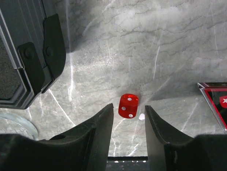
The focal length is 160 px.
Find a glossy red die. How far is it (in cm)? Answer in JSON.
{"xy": [128, 106], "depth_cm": 14.8}
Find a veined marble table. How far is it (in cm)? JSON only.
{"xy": [181, 40], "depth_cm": 12.5}
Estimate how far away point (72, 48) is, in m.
0.138
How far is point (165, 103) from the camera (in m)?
0.162
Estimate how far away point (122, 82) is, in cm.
15.3
